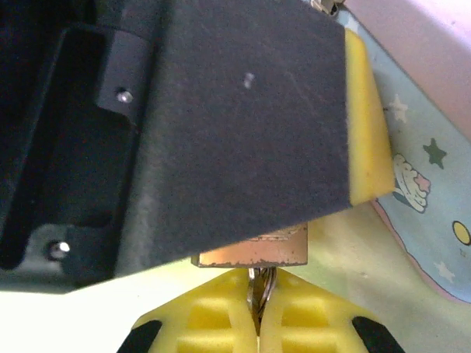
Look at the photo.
> Tell me the sideways offset of the key near x=261, y=283 relative to the end effector. [mm] Reply in plain English.
The horizontal offset in the image from the tool tip to the key near x=261, y=283 is 1 mm to the right.
> Please state the horizontal and vertical adjustment that aligns the gripper's axis with the padlock near x=252, y=252. [mm] Reply in plain English.
To face the padlock near x=252, y=252 head-on, the hand should translate 1 mm to the left and 28 mm up.
